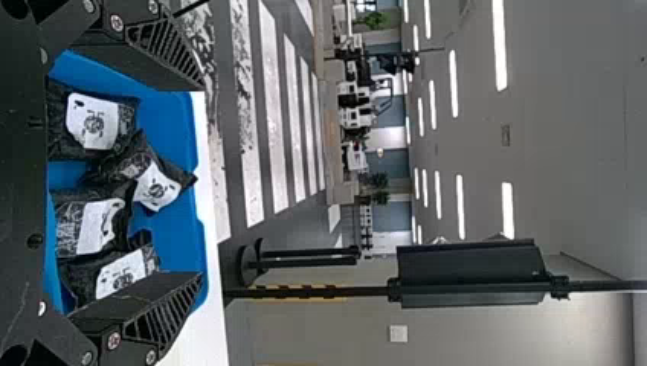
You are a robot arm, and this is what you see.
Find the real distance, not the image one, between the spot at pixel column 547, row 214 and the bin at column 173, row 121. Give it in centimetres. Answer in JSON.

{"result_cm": 365.8}

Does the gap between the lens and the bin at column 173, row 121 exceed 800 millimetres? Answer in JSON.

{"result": false}

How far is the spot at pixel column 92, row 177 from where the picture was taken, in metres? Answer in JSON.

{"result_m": 0.381}

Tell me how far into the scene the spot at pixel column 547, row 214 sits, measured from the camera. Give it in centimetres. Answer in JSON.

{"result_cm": 320.6}

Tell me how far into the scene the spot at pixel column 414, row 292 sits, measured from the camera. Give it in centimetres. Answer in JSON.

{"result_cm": 165.3}

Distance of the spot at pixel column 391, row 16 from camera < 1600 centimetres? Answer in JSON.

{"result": true}

